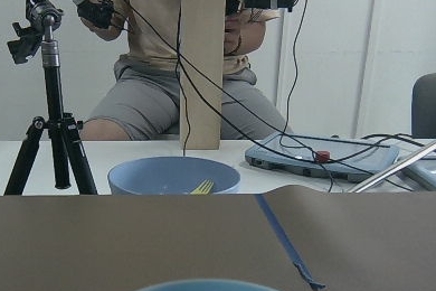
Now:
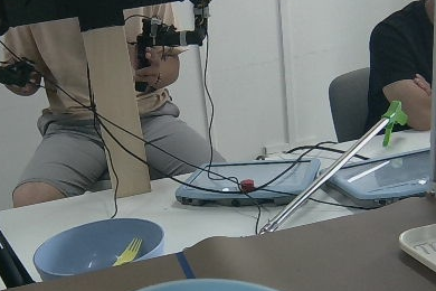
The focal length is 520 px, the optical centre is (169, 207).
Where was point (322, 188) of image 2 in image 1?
[398, 174]
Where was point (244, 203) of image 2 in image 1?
[315, 174]
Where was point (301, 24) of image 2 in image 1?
[392, 19]
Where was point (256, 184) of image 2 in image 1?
[332, 156]
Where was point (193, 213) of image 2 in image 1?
[263, 174]
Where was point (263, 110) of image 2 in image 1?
[334, 101]
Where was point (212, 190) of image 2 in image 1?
[285, 155]
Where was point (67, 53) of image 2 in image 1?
out of view
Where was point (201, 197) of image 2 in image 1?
[272, 161]
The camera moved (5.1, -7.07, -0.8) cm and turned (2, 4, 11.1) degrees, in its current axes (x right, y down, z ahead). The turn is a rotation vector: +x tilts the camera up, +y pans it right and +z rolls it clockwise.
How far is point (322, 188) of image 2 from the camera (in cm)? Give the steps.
Match in image 1: (398, 174)
Lens distortion: small
With the camera's turn undone = (398, 174) rotated by (-2, -4, -11.1) degrees = (347, 154)
Disparity in y = 154 - 188 = -34 px
Pixels from centre = 154 - 207 = -53 px
Depth = (focal length * move down - pixels from centre * move ahead) / disparity = (520 * (-7.07) - (-53) * (-0.8)) / (-34) = (-3676.4 - 42.4) / (-34) = -3718.8 / (-34) = 109.4 cm
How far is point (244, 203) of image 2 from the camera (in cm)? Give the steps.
Match in image 1: (315, 174)
Lens distortion: small
With the camera's turn undone = (315, 174) rotated by (-2, -4, -11.1) degrees = (269, 169)
Disparity in y = 169 - 203 = -34 px
Pixels from centre = 169 - 207 = -38 px
Depth = (focal length * move down - pixels from centre * move ahead) / disparity = (520 * (-7.07) - (-38) * (-0.8)) / (-34) = (-3676.4 - 30.4) / (-34) = -3706.8 / (-34) = 109.0 cm
